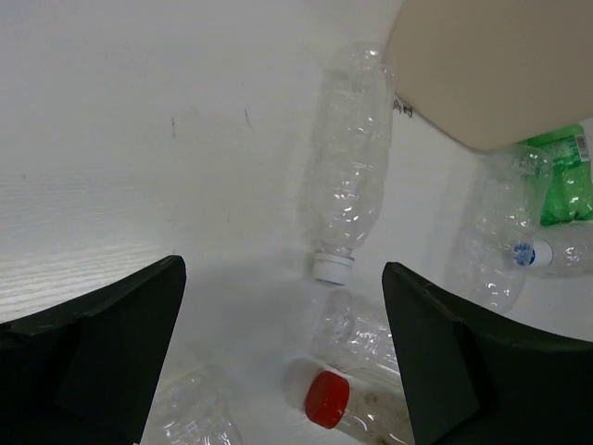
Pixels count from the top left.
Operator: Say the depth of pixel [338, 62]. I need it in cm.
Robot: about 36.7 centimetres
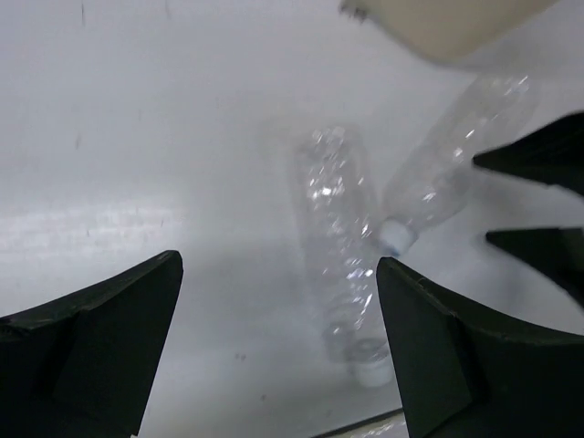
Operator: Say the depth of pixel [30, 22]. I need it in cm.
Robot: about 26.5 centimetres
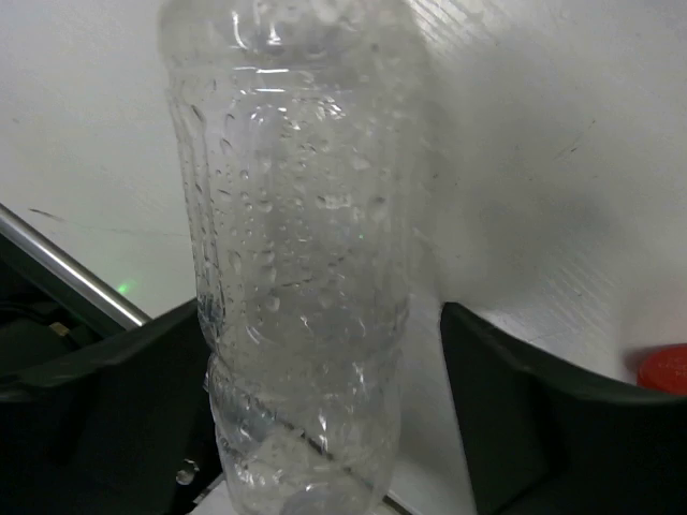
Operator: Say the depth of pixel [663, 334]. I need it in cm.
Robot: about 14.0 centimetres
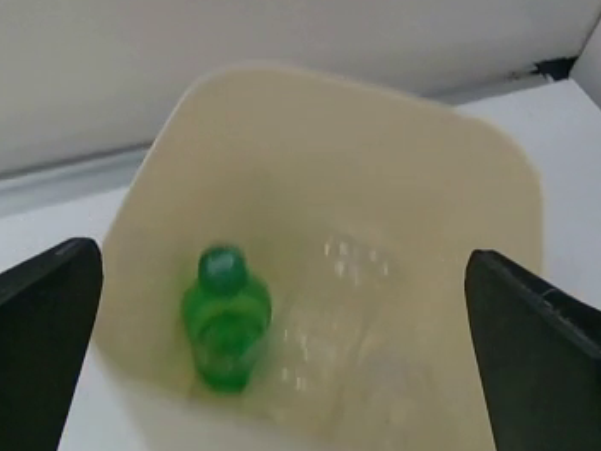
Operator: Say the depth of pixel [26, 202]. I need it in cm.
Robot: about 62.1 centimetres
